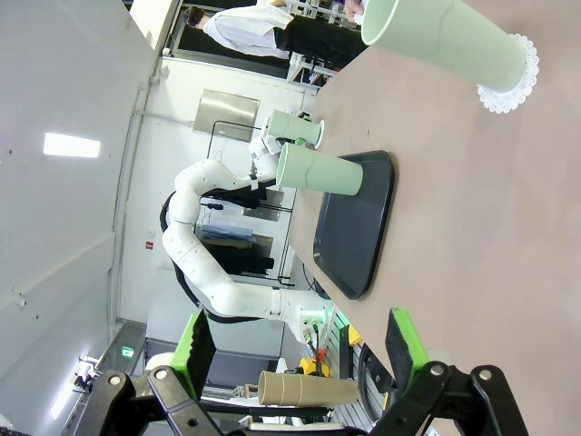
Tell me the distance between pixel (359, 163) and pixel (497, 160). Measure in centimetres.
about 36.8 centimeters
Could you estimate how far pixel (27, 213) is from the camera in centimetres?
about 193.1 centimeters
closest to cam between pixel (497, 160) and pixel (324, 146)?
pixel (497, 160)
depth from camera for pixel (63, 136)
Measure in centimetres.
about 226.5 centimeters
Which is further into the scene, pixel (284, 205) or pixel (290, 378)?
pixel (284, 205)
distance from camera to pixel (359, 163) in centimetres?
about 64.4 centimeters
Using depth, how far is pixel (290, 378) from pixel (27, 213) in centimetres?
about 240.4 centimeters
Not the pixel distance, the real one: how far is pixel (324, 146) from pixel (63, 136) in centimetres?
about 252.2 centimeters
